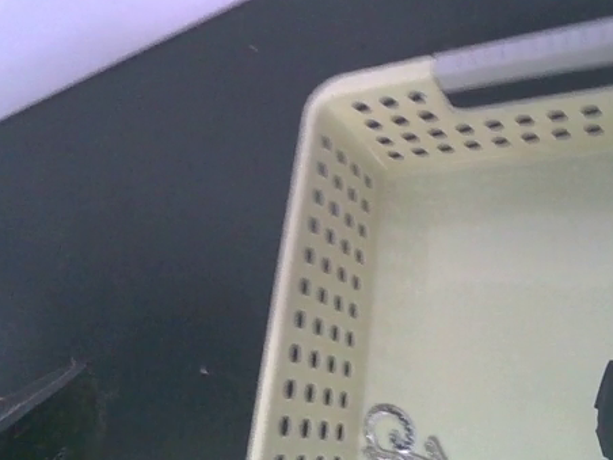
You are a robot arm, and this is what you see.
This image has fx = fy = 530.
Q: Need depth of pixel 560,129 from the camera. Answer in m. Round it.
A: Roughly 0.25 metres from the viewpoint.
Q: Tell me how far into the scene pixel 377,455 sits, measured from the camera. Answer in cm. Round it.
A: Depth: 27 centimetres.
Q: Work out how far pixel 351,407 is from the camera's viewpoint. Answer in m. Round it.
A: Somewhere near 0.27 metres.
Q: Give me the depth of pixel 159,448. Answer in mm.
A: Around 339 millimetres.
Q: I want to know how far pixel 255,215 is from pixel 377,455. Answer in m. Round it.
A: The distance is about 0.18 metres.
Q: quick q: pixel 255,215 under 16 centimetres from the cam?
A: no
